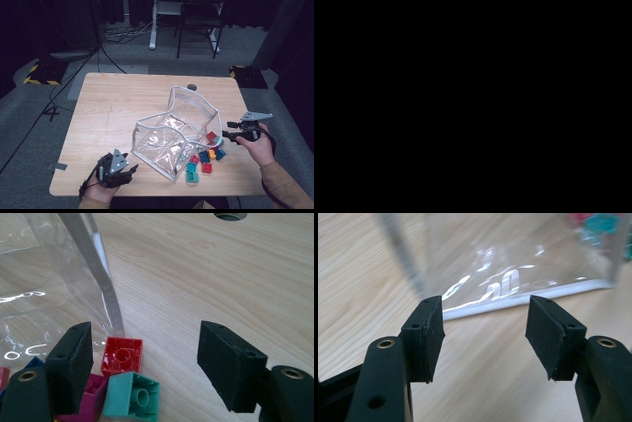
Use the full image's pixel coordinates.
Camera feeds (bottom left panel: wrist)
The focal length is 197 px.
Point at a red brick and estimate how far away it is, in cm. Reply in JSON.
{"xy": [121, 356], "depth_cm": 16.8}
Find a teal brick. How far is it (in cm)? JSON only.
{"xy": [132, 398], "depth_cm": 14.4}
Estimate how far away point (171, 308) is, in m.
0.21
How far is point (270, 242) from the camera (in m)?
0.26
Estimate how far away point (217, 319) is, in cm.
20.0
